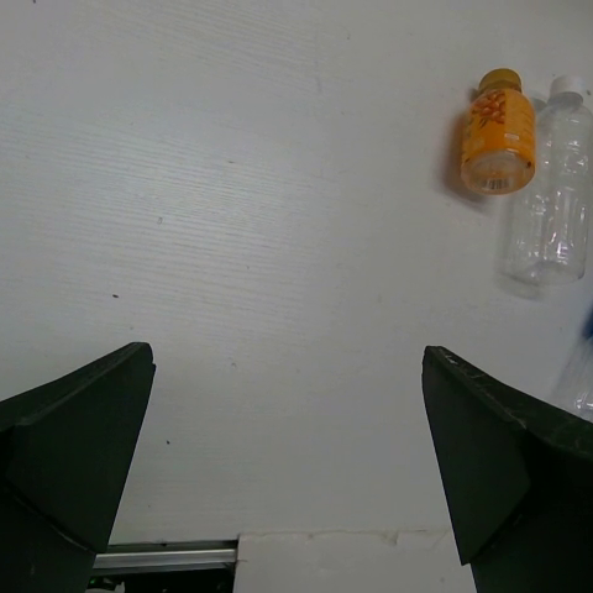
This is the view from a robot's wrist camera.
Q: A vertical line starts at the photo's centre and slides sideways. To reach a side edge without ever crossing the white cap seen at <565, 83>, which way should it slide, left or right?
A: left
Q: For someone being photographed and looking back at this camera, is the white cap seen at <565, 83> on their right or left?
A: left
Q: To get the orange bottle seen at <499, 151> out of the picture by the shortest sideways route, do I slide it left or right?
A: right
